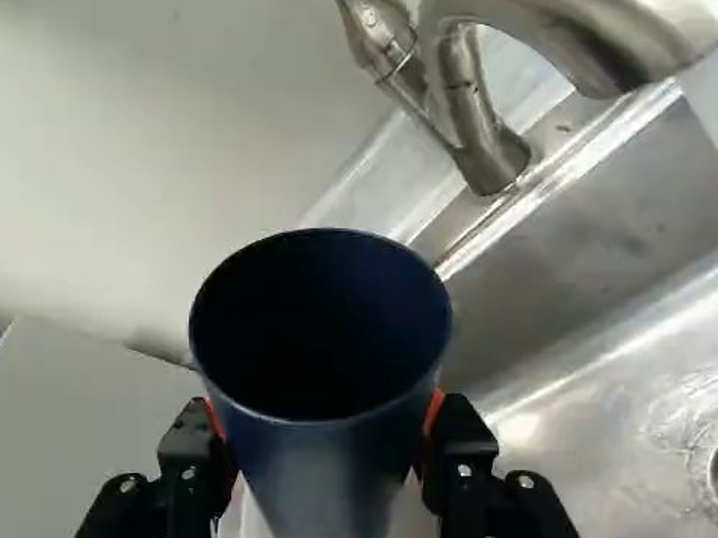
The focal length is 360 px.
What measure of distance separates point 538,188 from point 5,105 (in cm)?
50.6

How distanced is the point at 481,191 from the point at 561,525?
0.29m

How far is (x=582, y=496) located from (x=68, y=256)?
66.0 centimetres

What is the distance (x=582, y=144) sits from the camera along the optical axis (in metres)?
0.31

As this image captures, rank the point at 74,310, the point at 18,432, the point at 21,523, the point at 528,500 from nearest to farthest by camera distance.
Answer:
the point at 528,500, the point at 21,523, the point at 18,432, the point at 74,310

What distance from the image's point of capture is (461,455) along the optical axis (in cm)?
11.9

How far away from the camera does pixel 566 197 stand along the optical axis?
0.32 m

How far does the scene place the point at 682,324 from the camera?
0.36 m

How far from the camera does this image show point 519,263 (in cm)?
34.8

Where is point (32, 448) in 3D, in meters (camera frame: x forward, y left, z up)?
(0.318, 0.337, -0.183)

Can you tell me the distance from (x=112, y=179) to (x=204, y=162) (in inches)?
4.26

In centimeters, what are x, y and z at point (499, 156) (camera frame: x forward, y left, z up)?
(32.4, -11.4, 9.1)

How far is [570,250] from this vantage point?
343mm

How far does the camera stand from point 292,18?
353 millimetres

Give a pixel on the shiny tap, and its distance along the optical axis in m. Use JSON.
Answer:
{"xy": [566, 5], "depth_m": 0.116}

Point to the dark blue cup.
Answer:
(331, 467)

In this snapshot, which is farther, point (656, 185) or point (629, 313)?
point (629, 313)

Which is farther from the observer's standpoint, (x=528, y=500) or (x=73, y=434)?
(x=73, y=434)

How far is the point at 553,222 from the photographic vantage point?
1.081 ft
